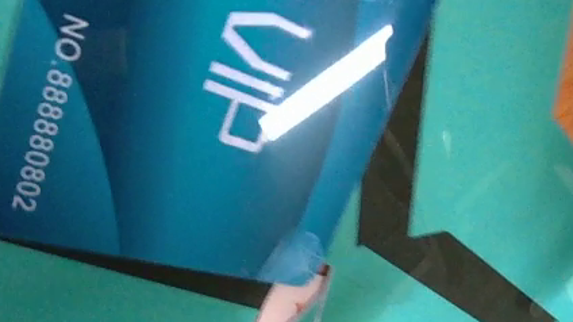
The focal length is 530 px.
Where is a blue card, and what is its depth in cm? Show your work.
Location: (210, 64)
Endpoints: (15, 34), (393, 99)
Apparent span = sqrt((393 - 15)^2 + (99 - 34)^2) = 384 px
Physical span ≈ 5.6 cm
Distance = focal length * physical span / apparent span = 530 * 5.6 / 384 = 7.7 cm
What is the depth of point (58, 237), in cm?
7.6
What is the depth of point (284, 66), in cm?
8.2
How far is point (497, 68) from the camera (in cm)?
10.3
